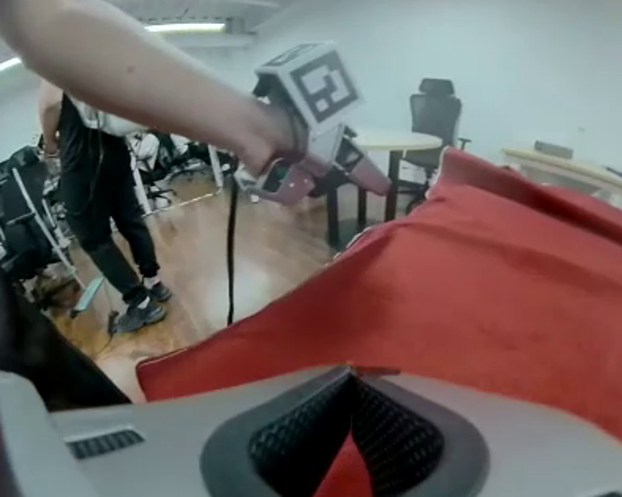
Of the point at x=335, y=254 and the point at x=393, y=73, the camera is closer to the point at x=335, y=254.
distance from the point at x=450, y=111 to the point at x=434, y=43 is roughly 2.4 feet
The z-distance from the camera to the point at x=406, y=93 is 7.2 feet.
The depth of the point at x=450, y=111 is 6.1 feet.
